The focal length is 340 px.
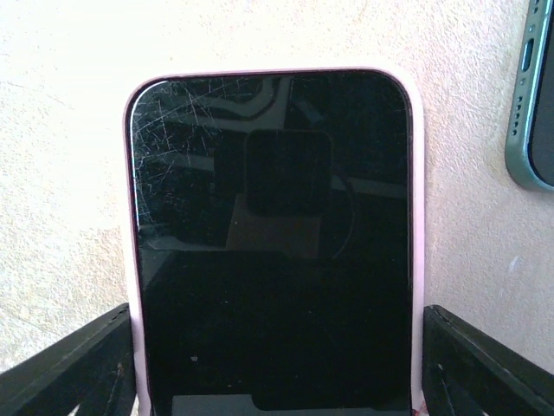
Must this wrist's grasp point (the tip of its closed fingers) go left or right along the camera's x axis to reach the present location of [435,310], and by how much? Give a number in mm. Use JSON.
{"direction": "right", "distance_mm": 39}

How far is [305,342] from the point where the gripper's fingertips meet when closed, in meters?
0.009

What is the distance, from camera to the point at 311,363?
0.10 meters

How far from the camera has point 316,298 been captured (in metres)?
0.09

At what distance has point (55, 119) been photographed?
9.0cm

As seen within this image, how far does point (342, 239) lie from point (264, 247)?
2.1 cm

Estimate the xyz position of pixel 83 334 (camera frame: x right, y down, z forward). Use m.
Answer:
(-0.042, 0.028, 0.072)

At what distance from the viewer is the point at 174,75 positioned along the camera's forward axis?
0.09 meters

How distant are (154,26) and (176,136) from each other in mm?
29

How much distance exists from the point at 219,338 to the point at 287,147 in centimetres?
5.6

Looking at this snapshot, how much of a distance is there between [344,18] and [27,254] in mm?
109

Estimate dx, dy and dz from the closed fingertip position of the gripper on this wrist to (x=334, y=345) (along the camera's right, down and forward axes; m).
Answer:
(0.016, 0.006, 0.000)

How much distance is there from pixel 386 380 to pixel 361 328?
1.8 cm

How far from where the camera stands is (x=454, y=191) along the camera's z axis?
0.10m

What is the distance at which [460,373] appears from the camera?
7.0cm

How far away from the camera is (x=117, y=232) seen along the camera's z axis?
0.309 ft

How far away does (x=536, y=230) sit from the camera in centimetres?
9.7

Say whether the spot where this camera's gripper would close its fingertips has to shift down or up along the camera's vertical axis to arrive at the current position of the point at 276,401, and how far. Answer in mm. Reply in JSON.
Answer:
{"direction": "down", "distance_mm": 23}

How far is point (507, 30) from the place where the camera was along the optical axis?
0.09m

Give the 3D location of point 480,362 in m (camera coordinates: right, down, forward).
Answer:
(0.038, 0.029, 0.063)

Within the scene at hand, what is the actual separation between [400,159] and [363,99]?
1.9 cm

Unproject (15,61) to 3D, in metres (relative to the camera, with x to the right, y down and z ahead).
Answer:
(-0.069, -0.038, 0.088)
